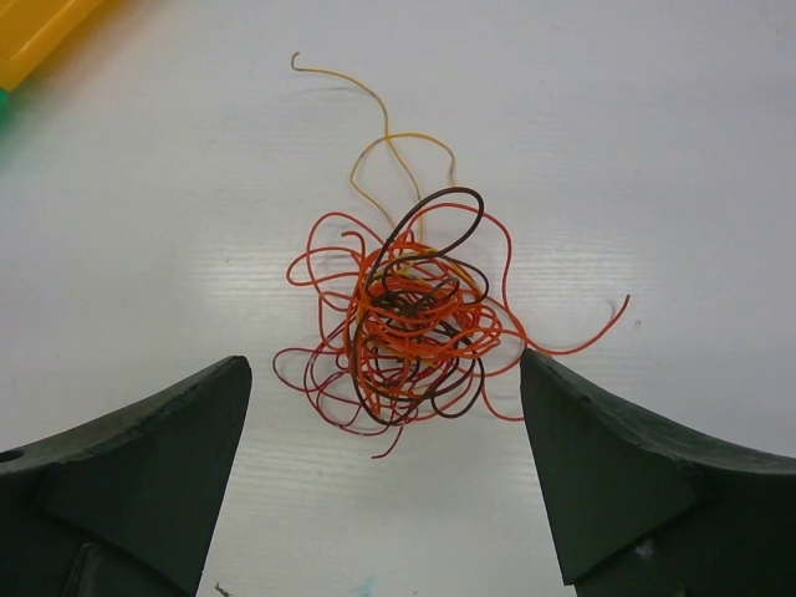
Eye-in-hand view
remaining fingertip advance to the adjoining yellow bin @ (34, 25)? 219 mm
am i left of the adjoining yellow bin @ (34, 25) no
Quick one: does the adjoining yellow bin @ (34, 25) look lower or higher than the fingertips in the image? higher
